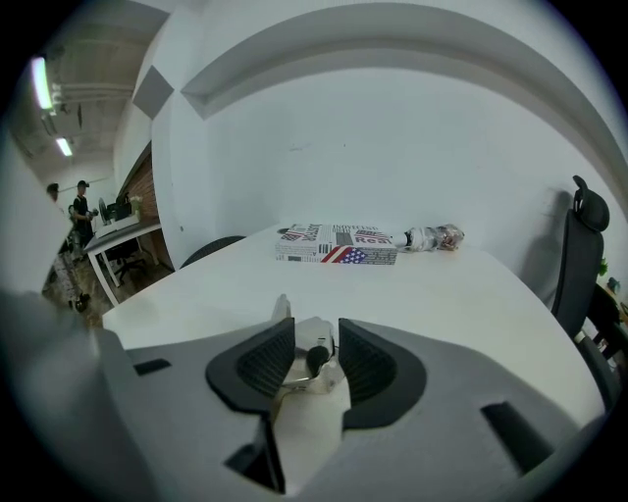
In this image, is point (200,276) over 600 mm away from the camera? no
Please tell me the depth of point (277,295) as seen from the camera. [millimeters] Just the number. 222
Kindly provide the distance between point (349,260) and point (223,252). [millimeters] Just the number. 319
Estimate the camera's range to point (209,156). [millimeters] Just the number. 617
Which is at less depth: point (273,128) or point (223,252)? point (223,252)
For the log: distance between point (427,266) and point (277,295)? [millimeters] Just the number. 329
how far is it point (200,276) to point (273,128)
[millimeters] Just the number. 564
